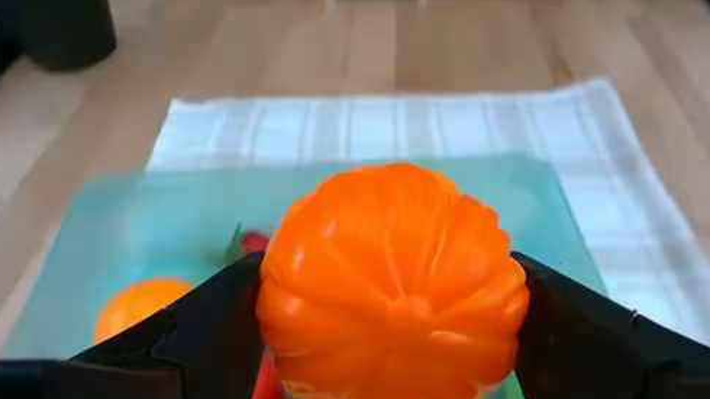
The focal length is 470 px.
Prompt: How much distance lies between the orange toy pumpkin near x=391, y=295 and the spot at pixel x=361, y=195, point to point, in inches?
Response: 0.7 in

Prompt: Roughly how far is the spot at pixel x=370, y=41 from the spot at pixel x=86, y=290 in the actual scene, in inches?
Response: 13.7 in

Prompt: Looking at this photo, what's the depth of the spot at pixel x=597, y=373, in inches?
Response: 2.7 in

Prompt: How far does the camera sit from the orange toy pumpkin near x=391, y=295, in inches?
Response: 2.9 in

